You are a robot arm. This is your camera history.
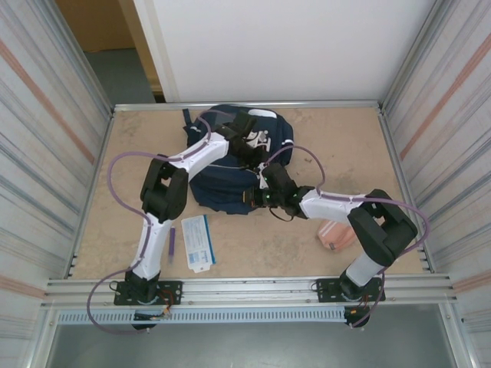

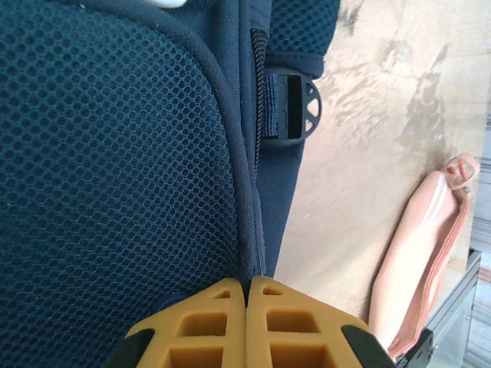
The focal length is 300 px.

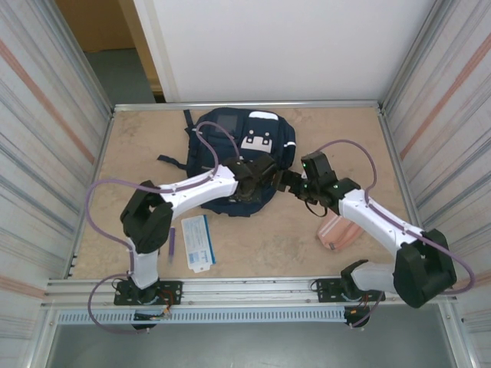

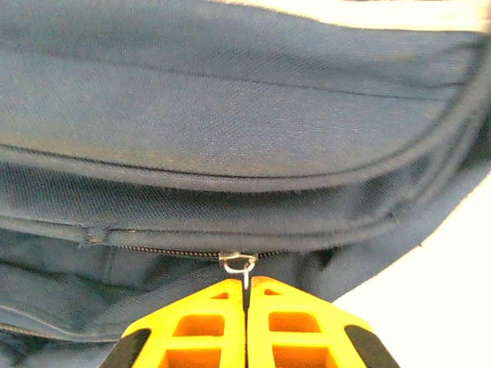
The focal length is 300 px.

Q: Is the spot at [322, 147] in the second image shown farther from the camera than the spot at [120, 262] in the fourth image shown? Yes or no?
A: Yes.
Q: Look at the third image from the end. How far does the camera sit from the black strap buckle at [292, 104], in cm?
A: 12.7 cm.
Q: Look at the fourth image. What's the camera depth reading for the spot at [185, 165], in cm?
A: 8.6 cm.
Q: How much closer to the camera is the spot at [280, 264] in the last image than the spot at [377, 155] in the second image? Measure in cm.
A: 14.8 cm.
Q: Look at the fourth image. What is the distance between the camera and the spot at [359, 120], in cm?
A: 9.2 cm.
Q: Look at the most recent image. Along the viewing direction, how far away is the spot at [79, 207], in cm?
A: 9.1 cm.
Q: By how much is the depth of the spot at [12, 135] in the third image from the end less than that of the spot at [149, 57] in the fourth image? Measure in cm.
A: 2.0 cm.
